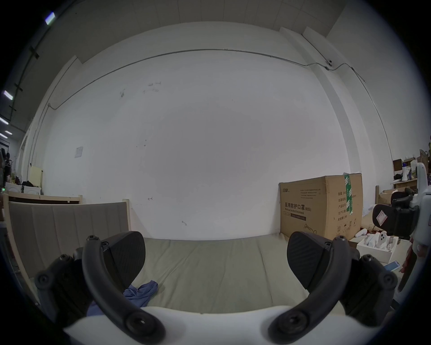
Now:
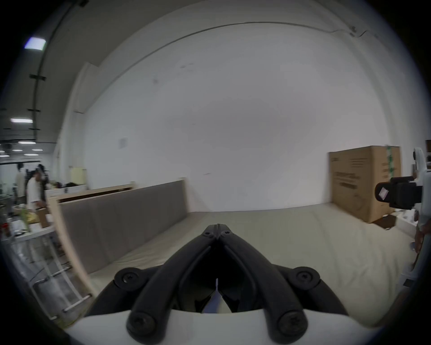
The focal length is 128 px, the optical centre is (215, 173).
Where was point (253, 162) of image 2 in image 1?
[196, 191]
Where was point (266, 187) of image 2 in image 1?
[209, 217]
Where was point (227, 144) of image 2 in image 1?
[172, 170]
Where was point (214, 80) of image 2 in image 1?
[173, 103]
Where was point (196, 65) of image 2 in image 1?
[161, 85]
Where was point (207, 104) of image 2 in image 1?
[160, 126]
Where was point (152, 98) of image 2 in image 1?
[114, 111]
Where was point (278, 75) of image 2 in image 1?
[236, 104]
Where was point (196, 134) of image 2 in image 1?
[144, 156]
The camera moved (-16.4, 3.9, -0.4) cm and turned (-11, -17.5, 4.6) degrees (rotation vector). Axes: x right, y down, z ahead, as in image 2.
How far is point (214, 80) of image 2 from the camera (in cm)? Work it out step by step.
Match in image 1: (173, 103)
Lens distortion: too large to triangulate
Depth ≈ 120.2 cm
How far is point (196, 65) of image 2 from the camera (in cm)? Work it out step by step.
Match in image 1: (161, 85)
Lens distortion: too large to triangulate
Depth ≈ 124.9 cm
